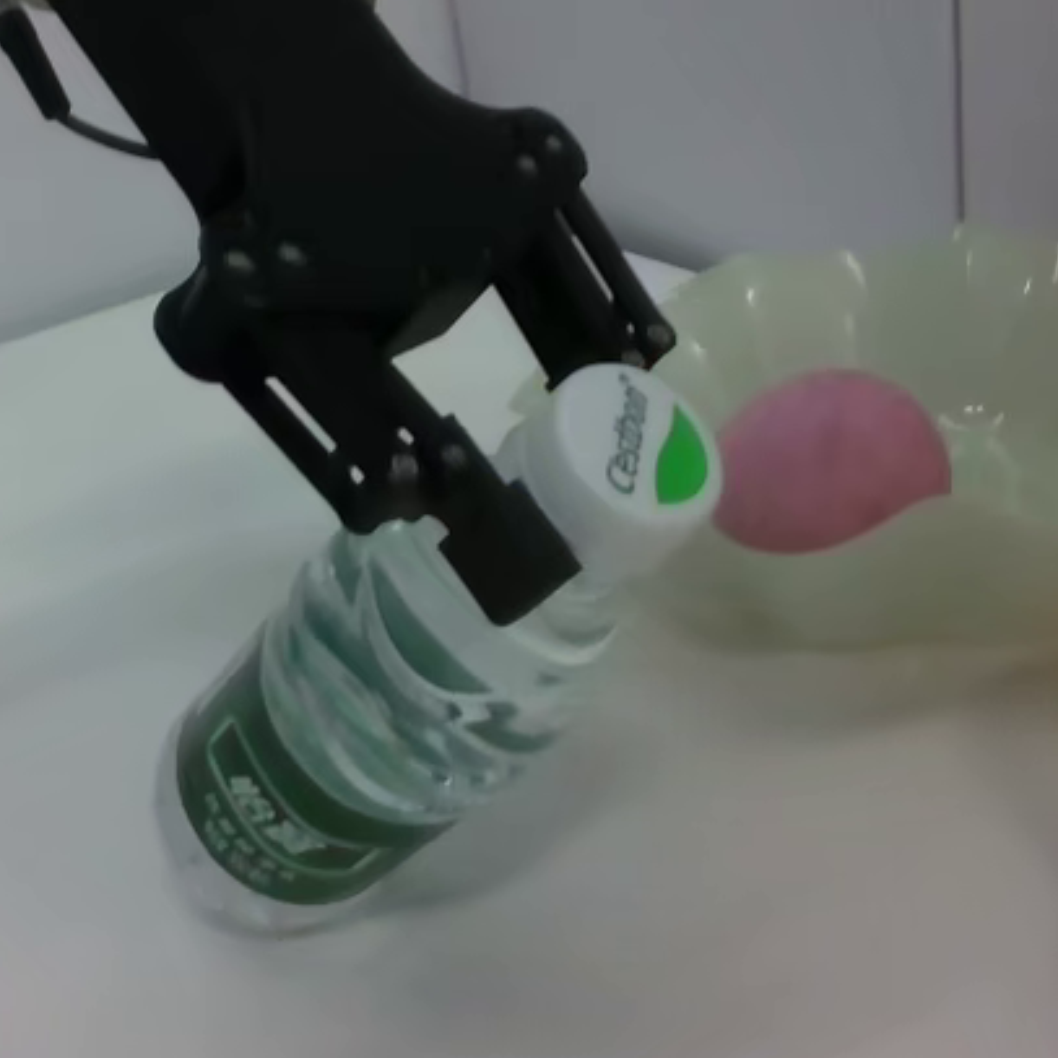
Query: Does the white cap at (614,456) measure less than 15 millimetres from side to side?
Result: No.
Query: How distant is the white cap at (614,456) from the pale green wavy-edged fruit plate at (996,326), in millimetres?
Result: Best guess: 308 millimetres.
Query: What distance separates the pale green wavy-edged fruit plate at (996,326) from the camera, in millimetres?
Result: Looks like 529 millimetres.
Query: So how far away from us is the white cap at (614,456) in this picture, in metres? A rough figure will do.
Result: The camera is 0.28 metres from the white cap at (614,456).
